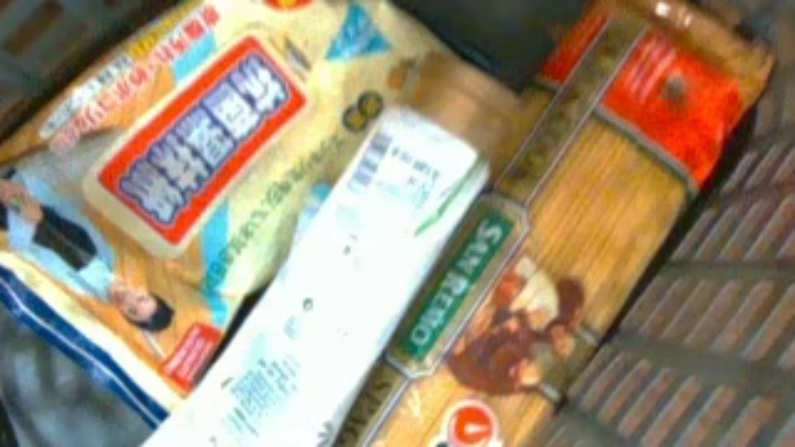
Carrying the packet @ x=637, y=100 to the snack bag @ x=118, y=219 means a horizontal move to the left in the frame.
Vertical direction in the photo, the packet to the snack bag @ x=118, y=219: down.
